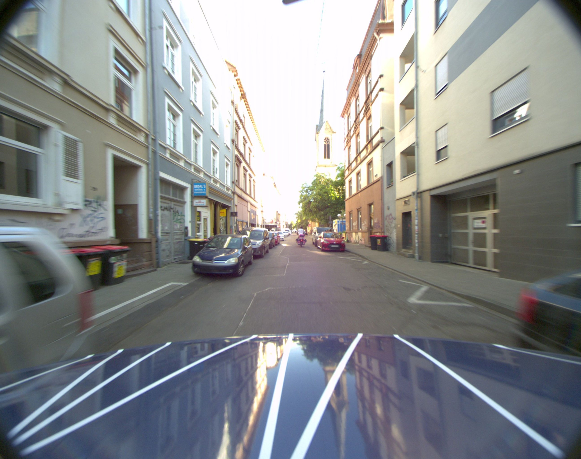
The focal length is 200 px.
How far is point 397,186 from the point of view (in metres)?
12.2

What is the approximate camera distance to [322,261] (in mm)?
10755

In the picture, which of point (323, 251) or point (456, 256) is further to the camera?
point (323, 251)

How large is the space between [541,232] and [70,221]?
38.9 ft

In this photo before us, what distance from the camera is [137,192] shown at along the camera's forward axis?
7.37m

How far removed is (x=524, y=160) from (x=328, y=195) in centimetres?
3228

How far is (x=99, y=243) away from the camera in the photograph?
5999mm

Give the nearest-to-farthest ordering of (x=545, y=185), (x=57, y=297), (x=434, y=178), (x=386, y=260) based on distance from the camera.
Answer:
(x=57, y=297) < (x=545, y=185) < (x=434, y=178) < (x=386, y=260)

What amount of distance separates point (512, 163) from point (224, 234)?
54.3 ft

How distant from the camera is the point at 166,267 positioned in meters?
8.84

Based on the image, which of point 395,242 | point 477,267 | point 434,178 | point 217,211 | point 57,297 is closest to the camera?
point 57,297

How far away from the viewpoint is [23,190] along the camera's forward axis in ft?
19.1

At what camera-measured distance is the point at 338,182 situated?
38.7 metres

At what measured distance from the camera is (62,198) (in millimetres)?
4889

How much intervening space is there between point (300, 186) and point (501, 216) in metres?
32.6

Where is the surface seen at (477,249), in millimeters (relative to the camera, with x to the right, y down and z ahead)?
(8439, 796, 9266)

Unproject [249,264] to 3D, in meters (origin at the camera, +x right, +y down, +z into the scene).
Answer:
(-1.92, 1.49, 9.30)

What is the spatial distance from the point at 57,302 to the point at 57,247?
16.6ft

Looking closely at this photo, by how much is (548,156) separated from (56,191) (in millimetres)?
11808

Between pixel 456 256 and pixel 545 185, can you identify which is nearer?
pixel 545 185

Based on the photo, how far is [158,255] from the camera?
800 centimetres

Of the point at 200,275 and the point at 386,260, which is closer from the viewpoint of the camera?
the point at 200,275

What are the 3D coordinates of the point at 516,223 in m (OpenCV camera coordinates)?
(6.28, -0.22, 5.70)
